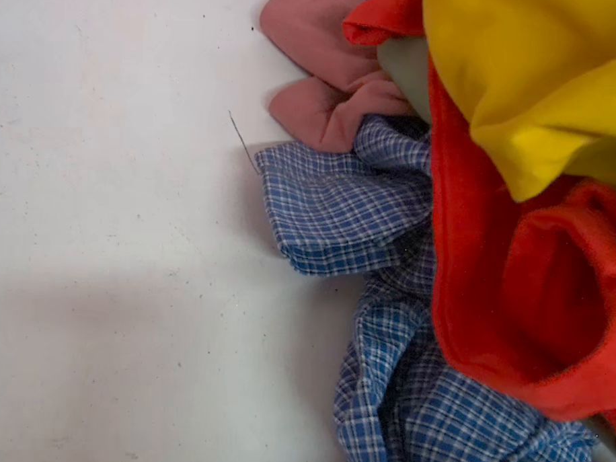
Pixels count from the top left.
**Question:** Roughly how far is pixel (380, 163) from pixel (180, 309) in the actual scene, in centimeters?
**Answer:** About 11.4cm apart.

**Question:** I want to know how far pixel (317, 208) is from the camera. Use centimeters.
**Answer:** 20.9cm or so.

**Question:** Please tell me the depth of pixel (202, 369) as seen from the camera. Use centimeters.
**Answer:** Somewhere near 19.0cm.

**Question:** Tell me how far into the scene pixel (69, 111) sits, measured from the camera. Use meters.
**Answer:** About 0.226m from the camera.

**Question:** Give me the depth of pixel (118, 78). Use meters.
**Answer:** Close to 0.248m.

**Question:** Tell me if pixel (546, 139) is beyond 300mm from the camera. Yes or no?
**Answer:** No.

